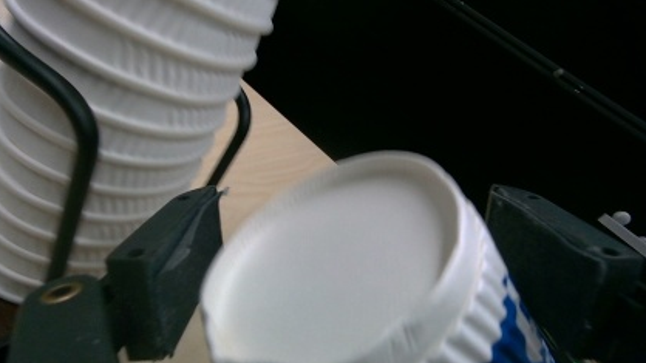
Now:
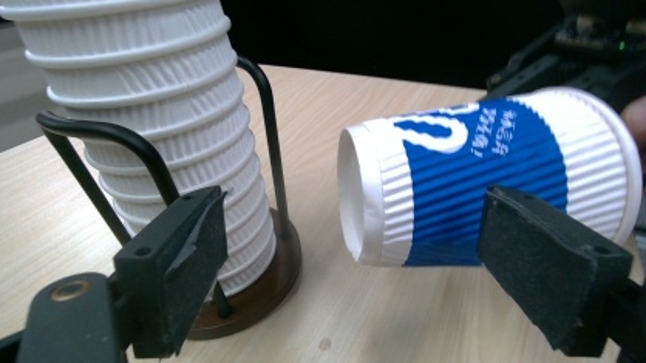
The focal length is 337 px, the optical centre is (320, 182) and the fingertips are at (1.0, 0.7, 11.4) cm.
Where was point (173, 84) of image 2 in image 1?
[168, 87]
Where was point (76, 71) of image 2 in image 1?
[67, 5]
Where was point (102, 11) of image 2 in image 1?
out of view
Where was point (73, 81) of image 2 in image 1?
[54, 9]
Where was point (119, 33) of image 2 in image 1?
[151, 10]
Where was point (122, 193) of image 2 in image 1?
[13, 145]
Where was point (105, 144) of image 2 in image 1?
[37, 90]
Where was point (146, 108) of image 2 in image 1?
[118, 90]
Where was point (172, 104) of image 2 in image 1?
[150, 102]
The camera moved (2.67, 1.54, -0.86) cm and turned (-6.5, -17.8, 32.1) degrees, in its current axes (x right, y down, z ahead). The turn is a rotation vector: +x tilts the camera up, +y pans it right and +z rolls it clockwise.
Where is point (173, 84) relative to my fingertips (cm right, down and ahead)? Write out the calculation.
Same point in image 1: (168, 87)
Lens distortion: small
With the camera's turn undone = (168, 87) rotated by (6.5, 17.8, -32.1) degrees = (241, 120)
Disparity in x = 241 - 173 = 68 px
Pixels from centre = 241 - 320 = -79 px
Depth = (focal length · move right - pixels from centre · move ahead) / disparity = (337 · 2.67 - (-79) · (-0.86)) / 68 = (899.79 - 67.94) / 68 = 831.85 / 68 = 12.2 cm
Right of the camera = (x - centre x) · depth / focal length = (173 - 320) · 12.2 / 337 = -5.3 cm
Down from the camera = (y - centre y) · depth / focal length = (84 - 182) · 12.2 / 337 = -3.5 cm
Offset = (right, down, depth) - fingertips = (-5.3, -3.5, 12.2) - (1.0, 0.7, 11.4) = (-6.3, -4.2, 0.8) cm
Between the fingers? no
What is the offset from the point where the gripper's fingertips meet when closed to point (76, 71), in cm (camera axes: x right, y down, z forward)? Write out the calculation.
Same point in image 1: (67, 5)
Lens distortion: small
With the camera's turn undone = (67, 5) rotated by (6.5, 17.8, -32.1) degrees = (141, 109)
Disparity in x = 141 - 76 = 65 px
Pixels from centre = 141 - 320 = -179 px
Depth = (focal length · move right - pixels from centre · move ahead) / disparity = (337 · 2.67 - (-179) · (-0.86)) / 65 = (899.79 - 153.94) / 65 = 745.85 / 65 = 11.5 cm
Right of the camera = (x - centre x) · depth / focal length = (76 - 320) · 11.5 / 337 = -8.3 cm
Down from the camera = (y - centre y) · depth / focal length = (71 - 182) · 11.5 / 337 = -3.8 cm
Offset = (right, down, depth) - fingertips = (-8.3, -3.8, 11.5) - (1.0, 0.7, 11.4) = (-9.3, -4.5, 0.1) cm
Between the fingers? no
